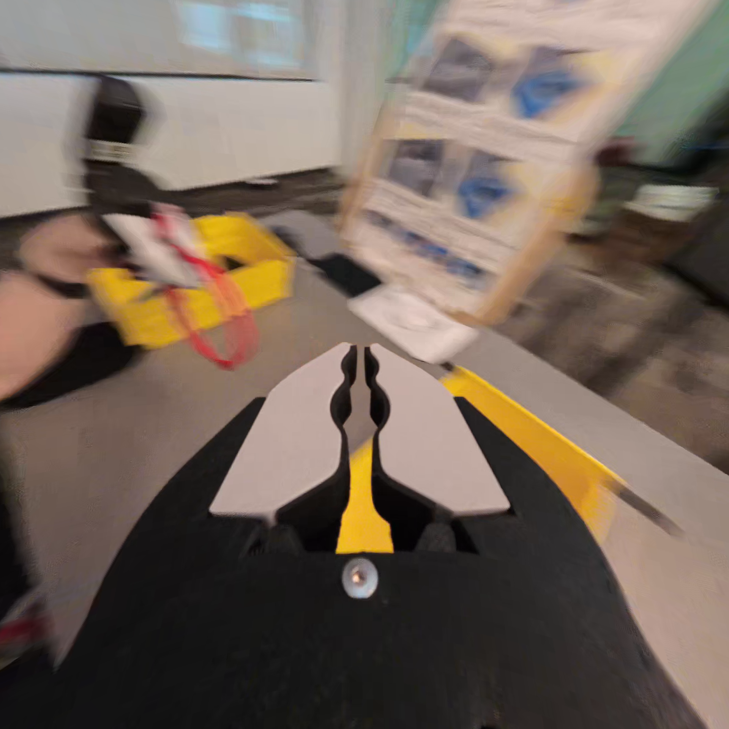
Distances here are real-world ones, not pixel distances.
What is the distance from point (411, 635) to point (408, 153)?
0.56m

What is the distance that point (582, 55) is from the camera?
34.3 centimetres

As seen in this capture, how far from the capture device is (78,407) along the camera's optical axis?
44.1cm

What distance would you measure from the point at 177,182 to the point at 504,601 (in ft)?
10.92

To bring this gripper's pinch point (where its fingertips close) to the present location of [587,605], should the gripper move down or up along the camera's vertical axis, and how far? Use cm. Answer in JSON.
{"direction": "down", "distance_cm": 4.6}

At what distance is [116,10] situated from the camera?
187.5cm

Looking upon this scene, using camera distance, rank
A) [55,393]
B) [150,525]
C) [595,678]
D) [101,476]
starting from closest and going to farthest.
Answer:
[595,678] → [150,525] → [101,476] → [55,393]

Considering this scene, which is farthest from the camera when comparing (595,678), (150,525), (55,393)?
(55,393)

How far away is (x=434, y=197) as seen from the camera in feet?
1.49

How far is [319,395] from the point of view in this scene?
97 millimetres

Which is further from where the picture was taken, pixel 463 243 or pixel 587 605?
pixel 463 243

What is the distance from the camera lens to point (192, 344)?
0.55m

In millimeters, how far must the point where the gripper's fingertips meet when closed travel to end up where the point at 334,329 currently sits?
473

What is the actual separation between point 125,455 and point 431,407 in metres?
0.47

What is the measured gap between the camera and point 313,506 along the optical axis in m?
0.07

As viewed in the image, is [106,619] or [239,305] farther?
[239,305]

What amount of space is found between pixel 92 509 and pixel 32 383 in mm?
240

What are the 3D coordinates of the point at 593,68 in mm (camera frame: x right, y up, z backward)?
(252, 325, -336)

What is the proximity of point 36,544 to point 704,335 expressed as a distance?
312.9cm

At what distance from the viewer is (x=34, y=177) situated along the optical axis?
6.517ft

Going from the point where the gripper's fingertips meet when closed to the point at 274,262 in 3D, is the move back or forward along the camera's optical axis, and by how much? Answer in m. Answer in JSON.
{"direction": "forward", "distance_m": 0.428}

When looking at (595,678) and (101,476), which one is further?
(101,476)

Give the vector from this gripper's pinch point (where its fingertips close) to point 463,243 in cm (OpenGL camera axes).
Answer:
(14.4, 16.8, -29.6)

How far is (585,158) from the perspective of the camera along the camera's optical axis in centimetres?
34.2

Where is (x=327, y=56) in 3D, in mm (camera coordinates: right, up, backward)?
(-330, 2775, -2758)

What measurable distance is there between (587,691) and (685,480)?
65.2cm

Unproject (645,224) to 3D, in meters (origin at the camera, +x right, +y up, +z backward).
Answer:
(2.348, 1.173, -2.557)
